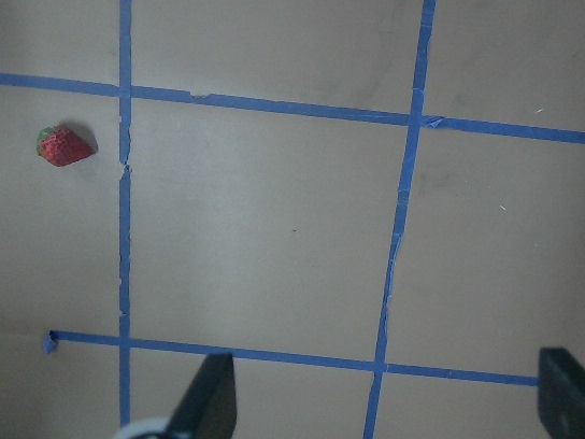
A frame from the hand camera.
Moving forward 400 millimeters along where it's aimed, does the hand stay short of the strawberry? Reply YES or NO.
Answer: NO.
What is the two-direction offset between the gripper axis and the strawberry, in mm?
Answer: 244 to the left; 64 up
